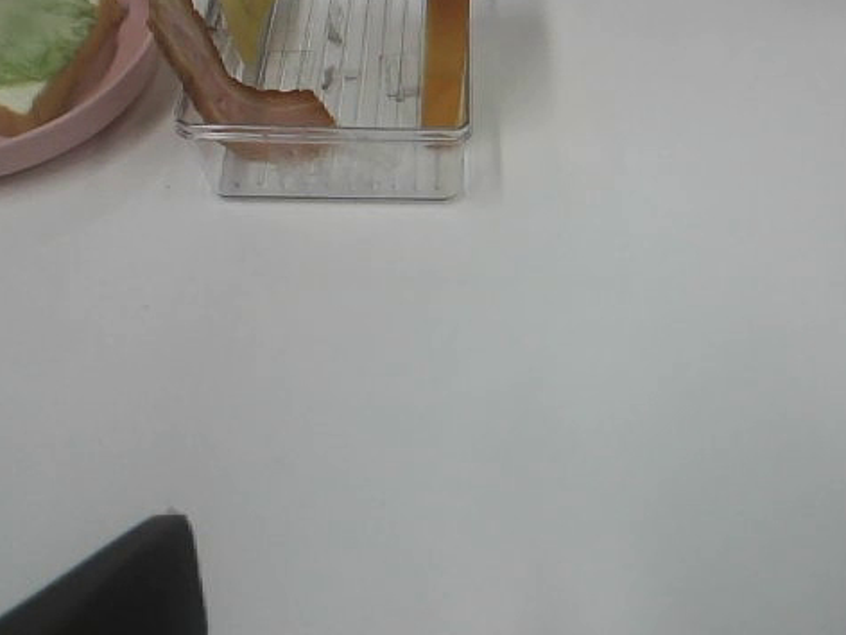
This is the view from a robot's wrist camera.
After spinning the image half a turn, is the bacon @ x=224, y=101 on the right-hand side?
yes

Starting your eye at the bacon @ x=224, y=101 in the image and moving it to the white bread slice @ x=13, y=110, does your gaze move left or right?
left

